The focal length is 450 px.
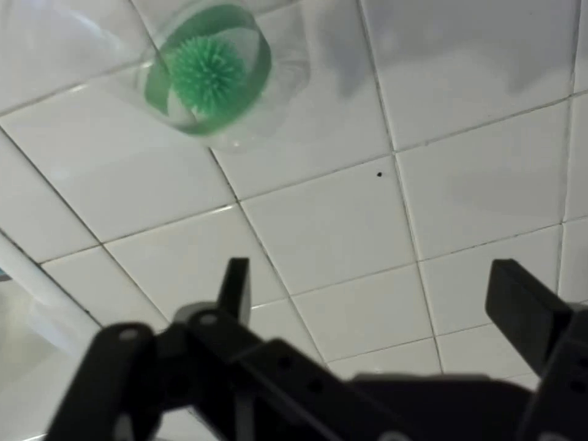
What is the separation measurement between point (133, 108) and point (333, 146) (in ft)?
0.413

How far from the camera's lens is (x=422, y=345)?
44.7 centimetres

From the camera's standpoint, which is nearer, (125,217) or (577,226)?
(125,217)

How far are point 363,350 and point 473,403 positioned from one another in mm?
373

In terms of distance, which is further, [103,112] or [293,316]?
[293,316]

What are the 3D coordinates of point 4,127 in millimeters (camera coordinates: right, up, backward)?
(-176, 57, -270)

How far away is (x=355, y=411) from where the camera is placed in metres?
0.075

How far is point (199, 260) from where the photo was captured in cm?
35.2

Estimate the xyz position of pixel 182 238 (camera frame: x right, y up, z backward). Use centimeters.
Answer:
(-8.4, -1.4, -33.7)

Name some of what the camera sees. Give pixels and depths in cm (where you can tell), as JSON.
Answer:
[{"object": "green spiky ball", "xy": [207, 75], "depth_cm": 24.3}, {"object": "green band", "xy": [261, 61]}]

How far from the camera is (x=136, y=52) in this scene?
0.810 feet

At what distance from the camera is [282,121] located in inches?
10.99

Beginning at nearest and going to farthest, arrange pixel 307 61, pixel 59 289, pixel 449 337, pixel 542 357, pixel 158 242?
1. pixel 542 357
2. pixel 307 61
3. pixel 158 242
4. pixel 59 289
5. pixel 449 337

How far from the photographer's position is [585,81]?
27.5cm

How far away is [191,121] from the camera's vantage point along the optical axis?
0.275 metres

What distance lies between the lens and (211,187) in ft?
1.012

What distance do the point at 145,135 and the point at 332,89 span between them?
0.119 metres

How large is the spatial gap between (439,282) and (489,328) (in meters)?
0.095
